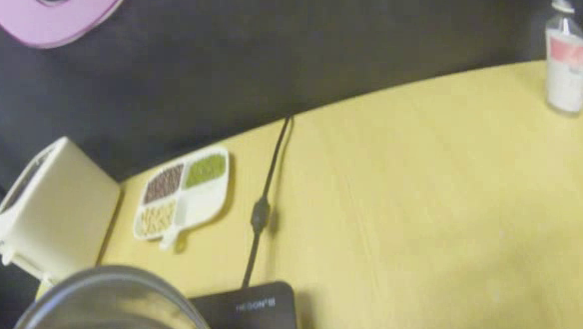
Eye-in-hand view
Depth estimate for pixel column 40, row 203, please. about 33.3cm
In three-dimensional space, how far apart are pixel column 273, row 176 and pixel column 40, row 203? about 32.5cm
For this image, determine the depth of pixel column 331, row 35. about 40.9cm
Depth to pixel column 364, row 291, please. about 25.9cm
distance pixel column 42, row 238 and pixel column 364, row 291 about 40.0cm
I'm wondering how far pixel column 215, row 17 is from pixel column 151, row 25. about 8.3cm
